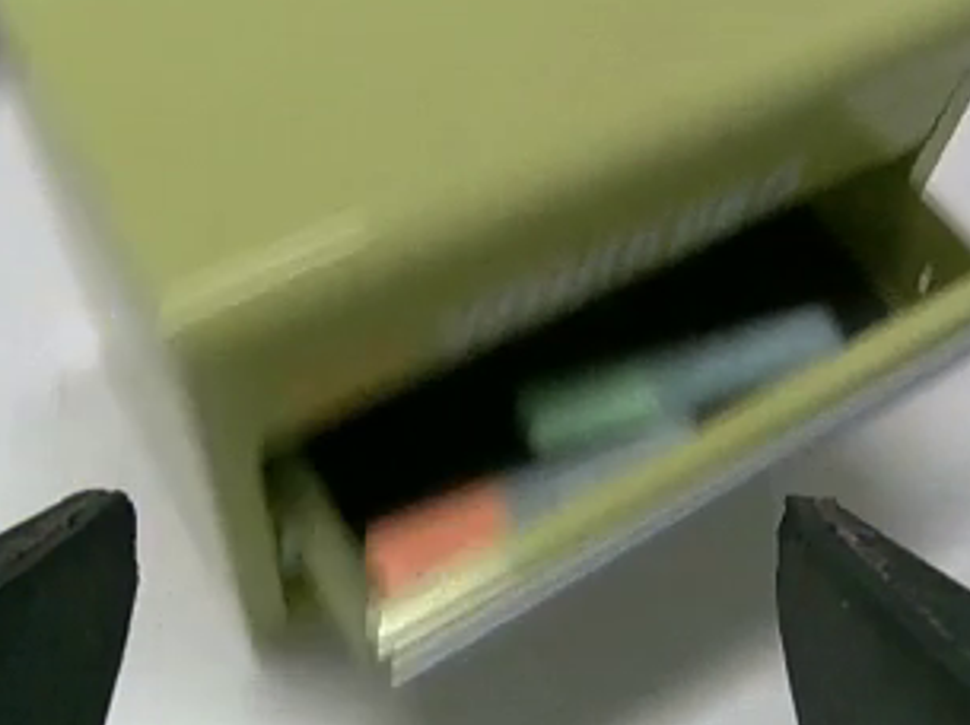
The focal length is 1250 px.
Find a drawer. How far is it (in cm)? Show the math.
Pixel: (869, 249)
Endpoints: (291, 593), (961, 235)
Size in pixels = √((961 - 291)² + (593 - 235)²) = 760 px
Physical size ≈ 26.1 cm
Distance from the camera = focal length × physical size / size in pixels = 1250 × 26.1 / 760 = 42.9 cm
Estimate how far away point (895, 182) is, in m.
0.43
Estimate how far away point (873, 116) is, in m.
0.38
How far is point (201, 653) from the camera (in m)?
0.46
